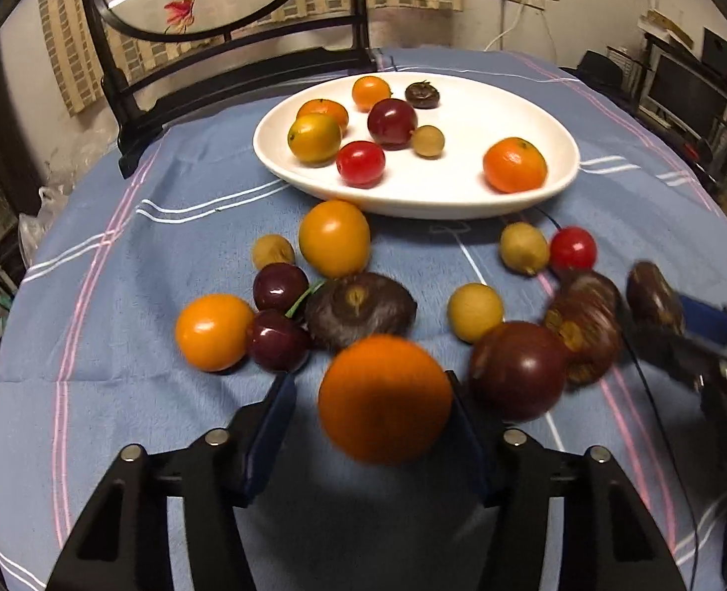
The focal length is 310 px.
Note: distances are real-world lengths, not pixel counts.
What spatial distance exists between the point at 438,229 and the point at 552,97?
39.0cm

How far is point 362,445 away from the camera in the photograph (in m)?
0.088

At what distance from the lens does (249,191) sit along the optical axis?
21.3 cm

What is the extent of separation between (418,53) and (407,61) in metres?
0.083

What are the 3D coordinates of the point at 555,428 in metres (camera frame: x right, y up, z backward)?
(0.082, -0.057, -0.103)

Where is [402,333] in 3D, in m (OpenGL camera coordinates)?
(0.016, -0.015, -0.122)

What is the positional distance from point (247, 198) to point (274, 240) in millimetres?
81

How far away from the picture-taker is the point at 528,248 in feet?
0.456

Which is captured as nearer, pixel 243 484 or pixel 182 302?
pixel 243 484

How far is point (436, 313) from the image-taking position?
0.142 metres

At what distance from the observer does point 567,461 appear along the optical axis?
0.063 m

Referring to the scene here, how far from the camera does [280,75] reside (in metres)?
0.316

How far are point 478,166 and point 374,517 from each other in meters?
0.225

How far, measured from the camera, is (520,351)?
0.299 feet

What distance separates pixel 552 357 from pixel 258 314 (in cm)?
11.4

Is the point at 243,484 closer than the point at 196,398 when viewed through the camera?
Yes

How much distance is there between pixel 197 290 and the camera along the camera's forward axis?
0.529ft

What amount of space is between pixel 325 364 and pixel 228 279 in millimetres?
80

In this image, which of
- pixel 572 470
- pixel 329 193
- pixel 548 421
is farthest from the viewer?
pixel 329 193

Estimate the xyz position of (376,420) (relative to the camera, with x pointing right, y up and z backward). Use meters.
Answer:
(0.004, -0.037, -0.086)

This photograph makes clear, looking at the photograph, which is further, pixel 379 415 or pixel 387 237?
pixel 387 237

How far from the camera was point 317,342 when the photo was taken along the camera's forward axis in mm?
121

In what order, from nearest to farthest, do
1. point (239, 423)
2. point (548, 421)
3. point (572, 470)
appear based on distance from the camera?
point (572, 470) → point (239, 423) → point (548, 421)
